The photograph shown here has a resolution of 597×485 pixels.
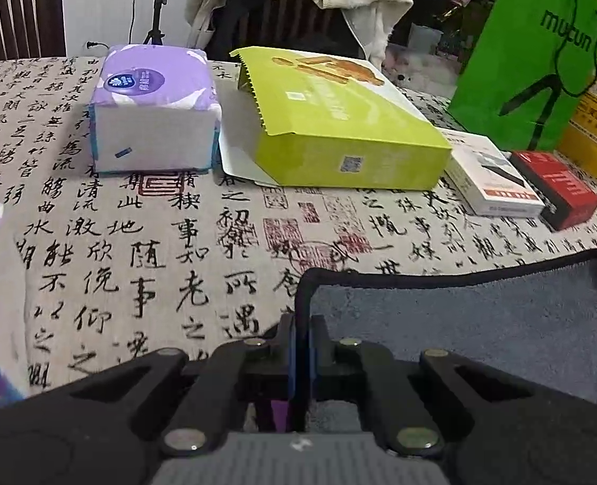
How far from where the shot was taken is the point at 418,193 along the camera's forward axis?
1.177 ft

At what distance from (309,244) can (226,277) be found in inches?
2.62

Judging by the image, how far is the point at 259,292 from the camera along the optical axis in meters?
0.238

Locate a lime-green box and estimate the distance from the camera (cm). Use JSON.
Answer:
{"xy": [337, 128], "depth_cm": 30.1}

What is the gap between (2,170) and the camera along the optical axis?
10.21 inches

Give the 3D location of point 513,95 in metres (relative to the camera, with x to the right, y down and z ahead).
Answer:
(0.284, -0.191, 0.440)

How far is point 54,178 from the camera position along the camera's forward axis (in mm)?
268

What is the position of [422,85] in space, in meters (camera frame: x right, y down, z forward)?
(0.904, -1.139, 2.637)

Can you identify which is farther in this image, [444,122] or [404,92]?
[404,92]

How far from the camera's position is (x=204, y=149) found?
0.956 ft

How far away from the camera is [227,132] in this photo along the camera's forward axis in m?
0.347

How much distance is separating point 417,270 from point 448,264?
33 mm

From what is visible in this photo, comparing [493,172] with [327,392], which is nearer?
[327,392]

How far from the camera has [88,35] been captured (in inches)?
42.39

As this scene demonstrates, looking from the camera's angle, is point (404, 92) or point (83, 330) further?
point (404, 92)

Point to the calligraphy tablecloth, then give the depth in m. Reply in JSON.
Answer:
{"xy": [146, 255], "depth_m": 0.238}

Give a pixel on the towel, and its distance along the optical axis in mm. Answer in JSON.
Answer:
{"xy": [491, 340], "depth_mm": 228}

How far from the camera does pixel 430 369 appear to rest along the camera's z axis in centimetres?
8.5

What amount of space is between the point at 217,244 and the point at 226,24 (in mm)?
1031
